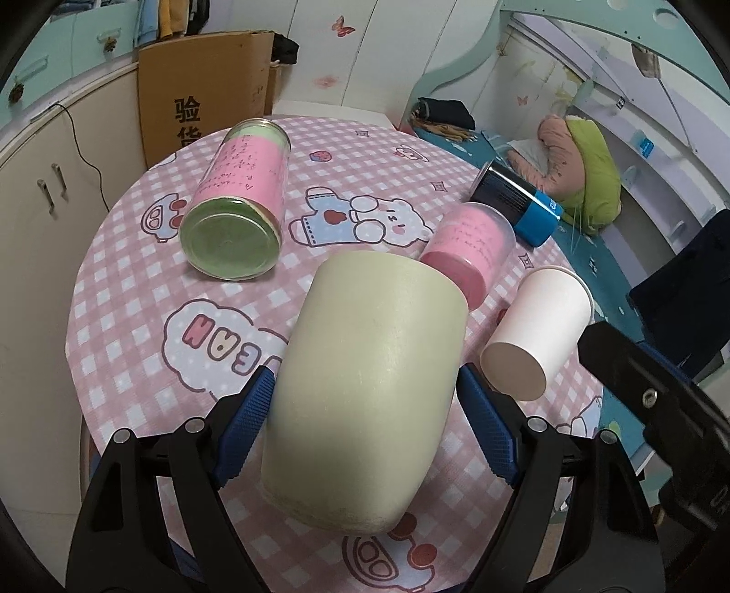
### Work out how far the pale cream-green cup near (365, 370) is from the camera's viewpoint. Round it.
0.09 m.

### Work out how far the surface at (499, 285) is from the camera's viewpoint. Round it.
0.25 m.

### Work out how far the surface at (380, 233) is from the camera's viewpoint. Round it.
0.24 m.

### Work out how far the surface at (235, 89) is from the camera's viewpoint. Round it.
0.65 m.

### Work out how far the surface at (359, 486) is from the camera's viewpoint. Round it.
0.08 m.

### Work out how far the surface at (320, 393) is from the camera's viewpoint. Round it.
0.09 m.

